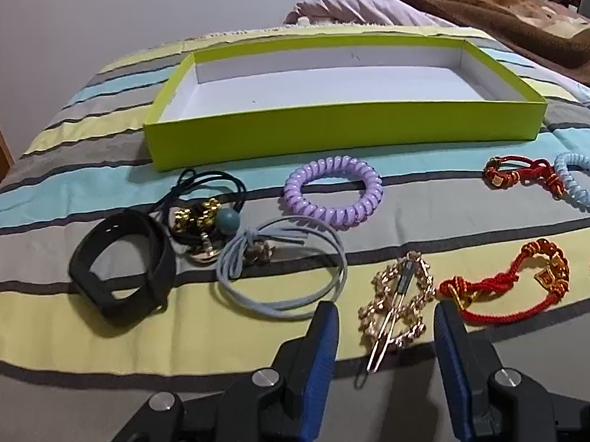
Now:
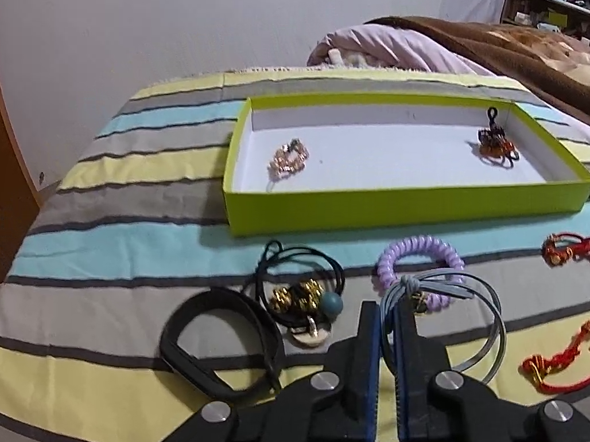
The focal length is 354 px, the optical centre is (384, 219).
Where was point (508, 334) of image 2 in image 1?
[427, 256]
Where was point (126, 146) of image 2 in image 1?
[85, 111]
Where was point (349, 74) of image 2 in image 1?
[304, 31]
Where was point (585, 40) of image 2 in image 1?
[572, 8]
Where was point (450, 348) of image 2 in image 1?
[354, 268]
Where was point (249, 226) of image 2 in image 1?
[170, 158]
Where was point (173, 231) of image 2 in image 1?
[107, 173]
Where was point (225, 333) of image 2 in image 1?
[131, 255]
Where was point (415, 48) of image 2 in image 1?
[381, 9]
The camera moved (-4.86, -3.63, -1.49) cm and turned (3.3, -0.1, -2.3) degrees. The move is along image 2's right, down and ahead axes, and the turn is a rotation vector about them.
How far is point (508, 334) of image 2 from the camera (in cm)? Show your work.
In image 1: (427, 256)
Lens distortion: too large to triangulate
Depth ~ 17.9 cm
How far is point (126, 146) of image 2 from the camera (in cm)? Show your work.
In image 1: (85, 111)
Lens distortion: too large to triangulate
Depth ~ 27.4 cm
